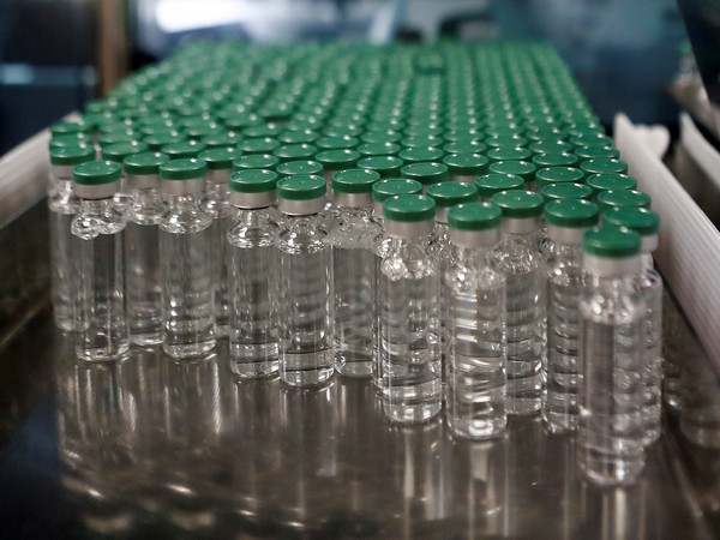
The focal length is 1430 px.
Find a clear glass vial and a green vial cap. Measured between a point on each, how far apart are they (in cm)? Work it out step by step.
Clear glass vial: pixel (611, 359), depth ≈ 36.0 cm
Green vial cap: pixel (474, 216), depth ≈ 36.7 cm
Gap across the image ≈ 4.9 cm
Depth gap = 36.7 - 36.0 = 0.7 cm
Straight-line distance = √(gap across the image² + depth gap²) = √(4.9² + 0.7²) = 4.9 cm
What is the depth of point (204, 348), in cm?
43.6
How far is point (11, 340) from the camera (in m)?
0.452
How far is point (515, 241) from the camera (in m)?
0.395
